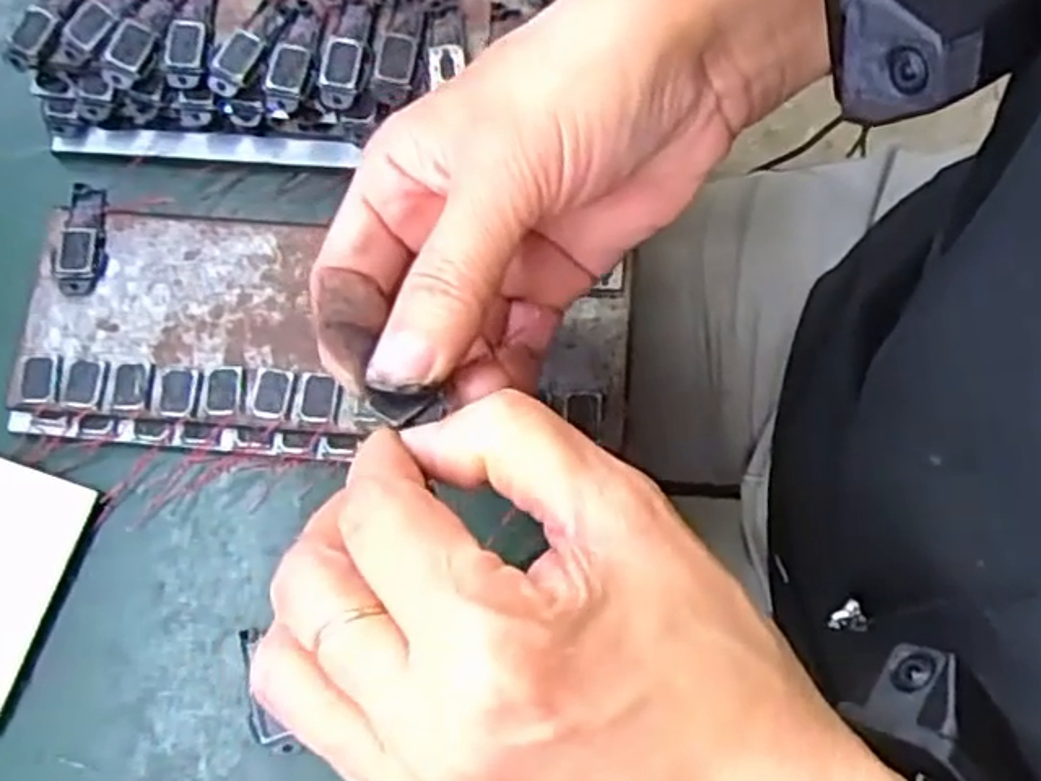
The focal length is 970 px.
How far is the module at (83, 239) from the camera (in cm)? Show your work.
Edge pixels: (98, 188), (68, 295)
Actual size ≈ 3.8 cm
Size in the image = sqrt((98 - 68)^2 + (295 - 188)^2) = 111 px
Distance = focal length * actual size / size in the image = 970 * 3.8 / 111 = 33.2 cm
